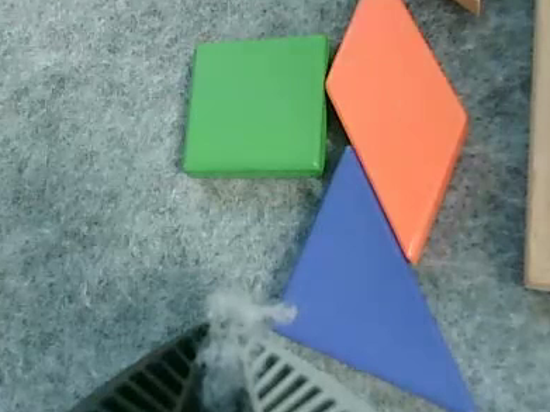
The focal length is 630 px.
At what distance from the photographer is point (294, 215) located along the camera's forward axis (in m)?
0.160

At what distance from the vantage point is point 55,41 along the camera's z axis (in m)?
0.199

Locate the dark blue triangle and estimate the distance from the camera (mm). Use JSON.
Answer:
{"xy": [363, 305], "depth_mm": 140}

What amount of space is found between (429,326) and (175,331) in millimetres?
64

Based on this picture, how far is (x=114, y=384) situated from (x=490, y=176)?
95 millimetres

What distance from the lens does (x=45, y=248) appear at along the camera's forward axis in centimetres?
18.0

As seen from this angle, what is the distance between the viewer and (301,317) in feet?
0.471

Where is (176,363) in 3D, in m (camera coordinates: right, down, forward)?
(-0.018, 0.030, 0.117)

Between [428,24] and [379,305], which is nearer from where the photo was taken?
[379,305]

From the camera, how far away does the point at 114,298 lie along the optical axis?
0.554 ft

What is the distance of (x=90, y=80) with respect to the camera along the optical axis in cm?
19.0

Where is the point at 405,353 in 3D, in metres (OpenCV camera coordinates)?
(0.028, 0.031, 0.135)

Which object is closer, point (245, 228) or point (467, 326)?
point (467, 326)

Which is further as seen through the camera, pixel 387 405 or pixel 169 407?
pixel 387 405

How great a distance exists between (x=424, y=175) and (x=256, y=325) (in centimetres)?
5.0

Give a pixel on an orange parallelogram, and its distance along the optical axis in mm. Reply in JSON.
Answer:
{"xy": [398, 124], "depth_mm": 148}

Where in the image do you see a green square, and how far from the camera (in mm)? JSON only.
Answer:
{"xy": [256, 107], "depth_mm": 160}

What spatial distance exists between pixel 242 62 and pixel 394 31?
0.038 meters

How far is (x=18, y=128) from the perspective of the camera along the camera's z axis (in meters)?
0.194

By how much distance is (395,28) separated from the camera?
15.5cm
